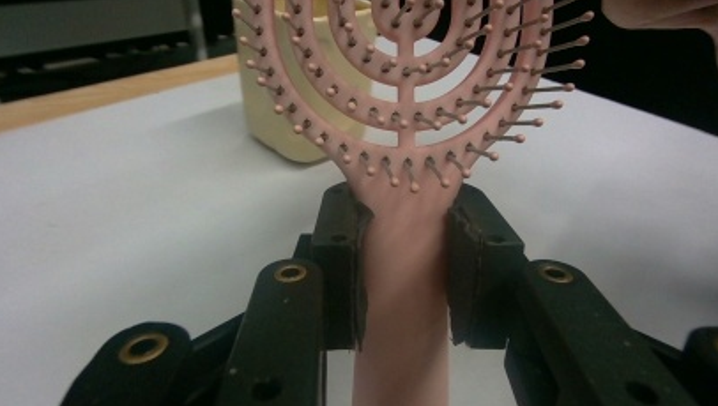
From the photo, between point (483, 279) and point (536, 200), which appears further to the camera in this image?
point (536, 200)

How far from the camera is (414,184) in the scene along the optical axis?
92 millimetres

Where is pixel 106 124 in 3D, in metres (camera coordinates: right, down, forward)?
(-0.210, -0.066, 0.321)

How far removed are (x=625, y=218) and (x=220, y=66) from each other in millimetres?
458

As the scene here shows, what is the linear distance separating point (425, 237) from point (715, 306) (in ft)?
0.824

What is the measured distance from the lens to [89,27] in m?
1.415

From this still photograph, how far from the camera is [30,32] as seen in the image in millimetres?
1309

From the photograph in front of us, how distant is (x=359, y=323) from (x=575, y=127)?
407 millimetres

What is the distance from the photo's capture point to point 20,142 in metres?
0.291

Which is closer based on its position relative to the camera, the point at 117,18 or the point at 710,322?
the point at 710,322

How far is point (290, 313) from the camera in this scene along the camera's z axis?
0.061 m

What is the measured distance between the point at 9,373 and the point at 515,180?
328mm

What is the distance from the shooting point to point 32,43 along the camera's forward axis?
4.356 feet

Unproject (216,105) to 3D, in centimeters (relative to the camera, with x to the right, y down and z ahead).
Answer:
(-13.5, -9.3, 36.6)

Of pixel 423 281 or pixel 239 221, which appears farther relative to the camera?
pixel 239 221

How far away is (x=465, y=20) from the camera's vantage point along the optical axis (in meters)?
0.082

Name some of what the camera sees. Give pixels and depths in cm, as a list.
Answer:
- pink hairbrush (405, 122): 8.7 cm

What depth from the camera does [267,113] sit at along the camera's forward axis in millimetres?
283
